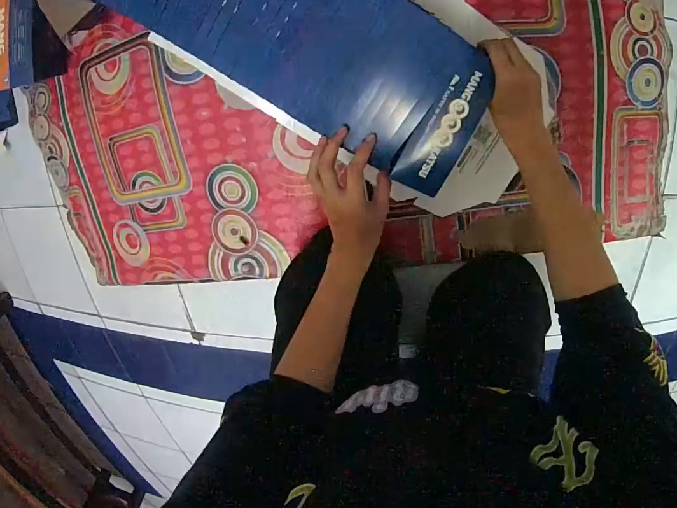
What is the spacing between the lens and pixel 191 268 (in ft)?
2.228

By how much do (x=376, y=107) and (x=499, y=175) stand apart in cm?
23.6

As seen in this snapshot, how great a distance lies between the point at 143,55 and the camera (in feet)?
1.669

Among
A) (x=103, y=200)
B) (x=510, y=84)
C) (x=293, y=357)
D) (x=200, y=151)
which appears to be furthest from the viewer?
(x=103, y=200)

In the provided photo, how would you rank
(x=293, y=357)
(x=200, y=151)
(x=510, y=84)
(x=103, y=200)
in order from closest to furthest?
(x=510, y=84), (x=293, y=357), (x=200, y=151), (x=103, y=200)

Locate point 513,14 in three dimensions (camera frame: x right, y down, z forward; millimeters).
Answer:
(224, -312, 405)

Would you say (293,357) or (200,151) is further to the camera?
(200,151)

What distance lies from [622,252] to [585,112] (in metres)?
0.287

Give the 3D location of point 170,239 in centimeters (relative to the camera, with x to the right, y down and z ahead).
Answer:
(-30.5, -2.1, 66.6)

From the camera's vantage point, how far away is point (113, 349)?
0.882 m

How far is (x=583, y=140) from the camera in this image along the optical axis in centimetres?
48.2

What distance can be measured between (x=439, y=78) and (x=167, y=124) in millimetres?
429

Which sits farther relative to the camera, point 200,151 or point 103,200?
point 103,200

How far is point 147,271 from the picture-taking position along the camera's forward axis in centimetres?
70.1

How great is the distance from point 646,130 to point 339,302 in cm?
52.0

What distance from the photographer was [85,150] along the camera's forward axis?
23.92 inches

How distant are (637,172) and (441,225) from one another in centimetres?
33.9

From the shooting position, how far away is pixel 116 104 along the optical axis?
0.556m

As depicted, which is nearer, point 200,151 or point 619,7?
point 619,7

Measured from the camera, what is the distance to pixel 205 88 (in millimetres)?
530

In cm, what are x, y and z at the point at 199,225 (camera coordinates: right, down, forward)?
(-23.9, -4.4, 64.1)

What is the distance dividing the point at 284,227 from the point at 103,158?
1.211 feet

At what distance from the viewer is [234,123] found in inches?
21.44
